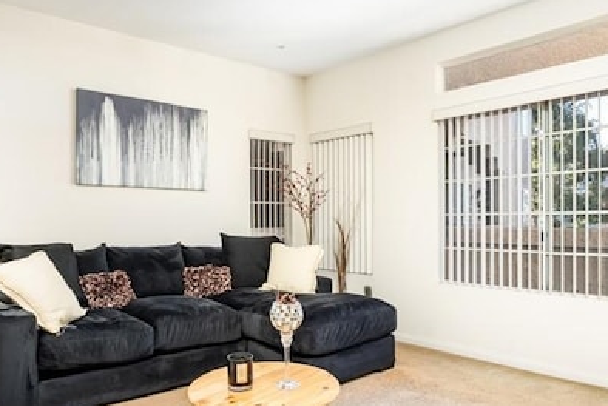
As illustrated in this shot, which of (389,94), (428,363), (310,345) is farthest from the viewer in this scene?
(389,94)

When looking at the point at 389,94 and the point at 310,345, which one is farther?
the point at 389,94

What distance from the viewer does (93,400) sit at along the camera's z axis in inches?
112

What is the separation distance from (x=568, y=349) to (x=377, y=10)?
9.62ft

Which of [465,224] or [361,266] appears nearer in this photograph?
[465,224]

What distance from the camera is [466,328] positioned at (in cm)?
408

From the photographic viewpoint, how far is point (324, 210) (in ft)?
17.8

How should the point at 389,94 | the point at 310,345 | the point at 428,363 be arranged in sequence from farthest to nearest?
the point at 389,94
the point at 428,363
the point at 310,345

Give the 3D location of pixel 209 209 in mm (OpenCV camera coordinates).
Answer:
(-954, 69, 4903)

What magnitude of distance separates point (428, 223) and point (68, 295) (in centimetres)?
298

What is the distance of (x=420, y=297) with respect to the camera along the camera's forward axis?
444 centimetres

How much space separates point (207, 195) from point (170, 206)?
0.42 m

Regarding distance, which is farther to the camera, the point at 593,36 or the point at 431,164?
the point at 431,164

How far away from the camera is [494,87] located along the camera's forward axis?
3.96 metres

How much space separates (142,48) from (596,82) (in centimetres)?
368

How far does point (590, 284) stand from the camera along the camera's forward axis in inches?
135

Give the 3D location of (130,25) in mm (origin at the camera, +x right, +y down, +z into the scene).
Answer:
(-1468, -1494, 4185)

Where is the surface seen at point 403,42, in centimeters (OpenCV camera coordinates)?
(93, -149, 462)

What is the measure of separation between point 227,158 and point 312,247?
1.49m

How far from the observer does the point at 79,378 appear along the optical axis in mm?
2799

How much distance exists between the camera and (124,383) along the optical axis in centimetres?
297

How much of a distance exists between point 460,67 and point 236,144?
7.58 ft

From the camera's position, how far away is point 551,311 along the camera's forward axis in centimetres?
357
